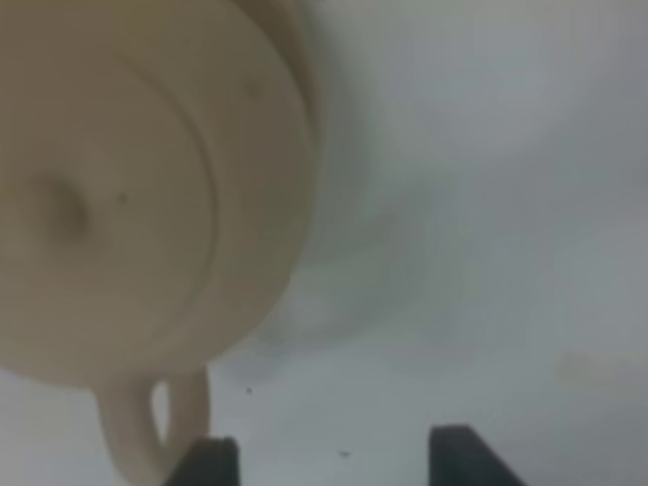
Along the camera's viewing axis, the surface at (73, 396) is 9.2 inches out.
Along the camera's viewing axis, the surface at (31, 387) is 9.1 inches out.
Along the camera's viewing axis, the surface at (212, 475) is 4.0 inches out.
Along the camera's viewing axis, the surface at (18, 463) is 9.4 inches out.
